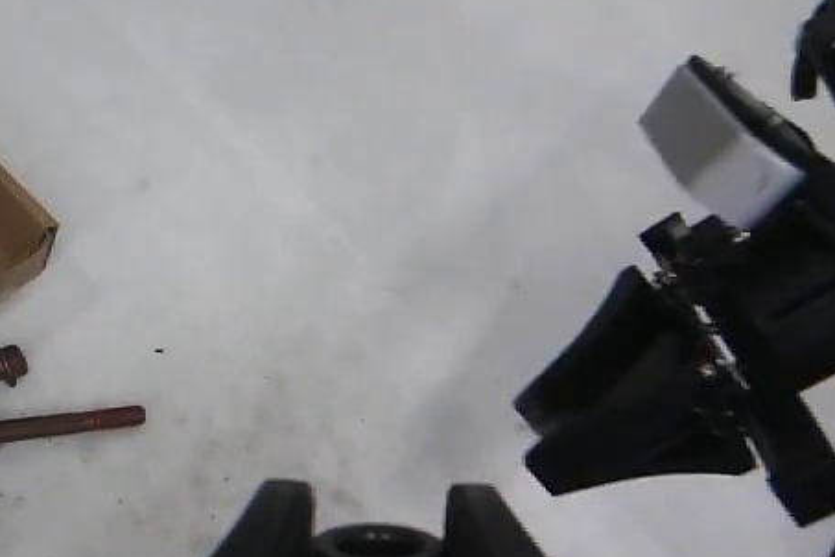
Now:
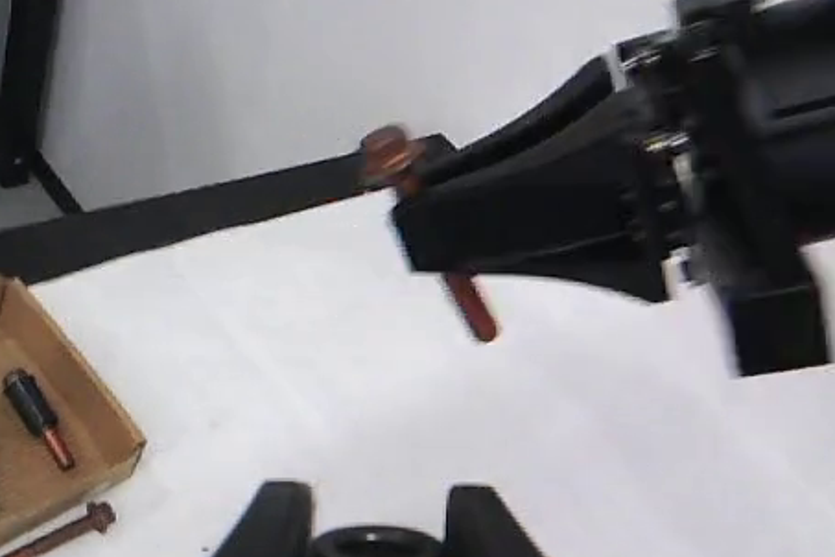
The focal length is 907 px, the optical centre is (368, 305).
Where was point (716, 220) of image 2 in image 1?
moved
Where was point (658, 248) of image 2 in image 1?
moved
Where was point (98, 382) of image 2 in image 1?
out of view
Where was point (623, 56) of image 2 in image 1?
moved
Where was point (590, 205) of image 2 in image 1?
moved
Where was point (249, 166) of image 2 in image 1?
out of view
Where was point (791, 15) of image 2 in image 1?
moved
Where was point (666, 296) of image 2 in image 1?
moved
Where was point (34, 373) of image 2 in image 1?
out of view
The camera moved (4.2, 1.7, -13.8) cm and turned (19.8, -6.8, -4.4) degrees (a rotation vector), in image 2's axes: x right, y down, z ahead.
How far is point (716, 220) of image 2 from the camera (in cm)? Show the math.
In image 1: it moved, so can't triangulate
Depth by eye ≈ 21.4 cm
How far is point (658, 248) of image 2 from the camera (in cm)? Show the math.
In image 1: it moved, so can't triangulate
Depth by eye ≈ 22.8 cm
